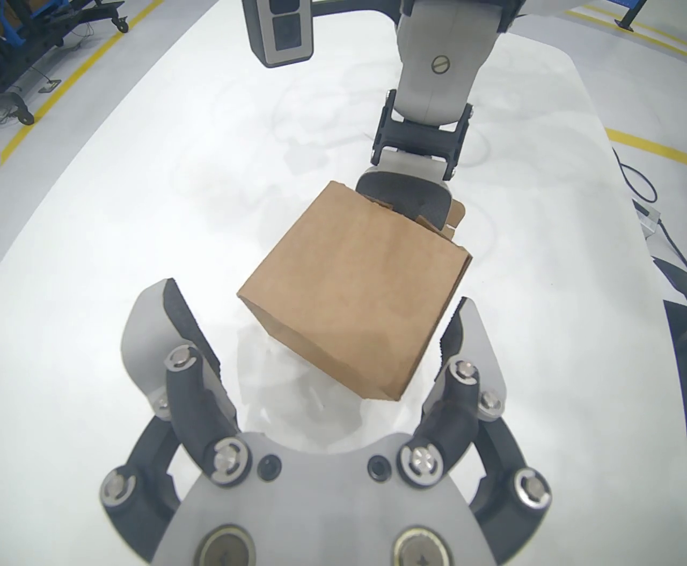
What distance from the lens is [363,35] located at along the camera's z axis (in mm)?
350

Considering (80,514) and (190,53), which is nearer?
(80,514)

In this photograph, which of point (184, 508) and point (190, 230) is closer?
point (184, 508)

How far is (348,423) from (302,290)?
10.2 centimetres

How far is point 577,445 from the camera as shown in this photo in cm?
16.2

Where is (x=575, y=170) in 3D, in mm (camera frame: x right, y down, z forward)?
(277, -132, 268)

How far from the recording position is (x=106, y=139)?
257mm

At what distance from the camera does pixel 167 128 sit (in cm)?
26.5

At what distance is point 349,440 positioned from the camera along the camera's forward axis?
6.25 inches

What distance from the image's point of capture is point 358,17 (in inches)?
14.59

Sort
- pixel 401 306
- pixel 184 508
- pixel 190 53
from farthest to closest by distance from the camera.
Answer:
1. pixel 190 53
2. pixel 401 306
3. pixel 184 508

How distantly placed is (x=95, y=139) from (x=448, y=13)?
1.127ft

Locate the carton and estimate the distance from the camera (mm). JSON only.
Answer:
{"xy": [354, 290], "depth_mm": 114}

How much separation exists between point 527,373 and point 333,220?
180 mm

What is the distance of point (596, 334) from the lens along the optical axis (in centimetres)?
19.5

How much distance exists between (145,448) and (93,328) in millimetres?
160

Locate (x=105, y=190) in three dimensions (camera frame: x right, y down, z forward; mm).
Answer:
(-211, -92, 231)

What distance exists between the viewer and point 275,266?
118mm
